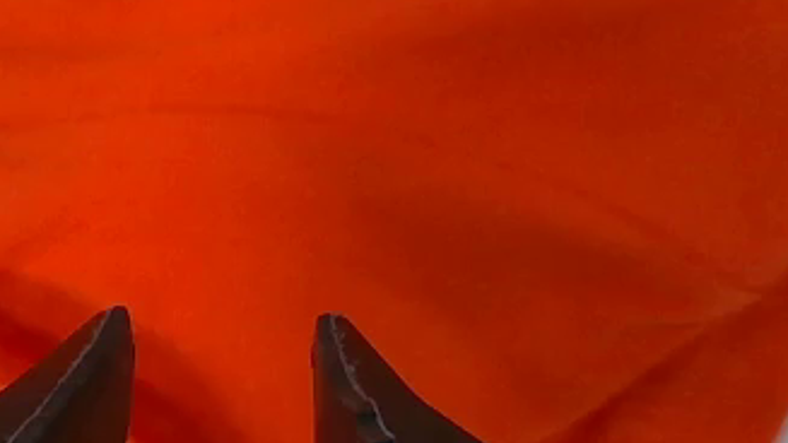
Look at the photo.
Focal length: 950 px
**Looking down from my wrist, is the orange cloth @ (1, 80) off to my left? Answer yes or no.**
yes

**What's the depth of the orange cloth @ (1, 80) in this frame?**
Roughly 24.4 cm.

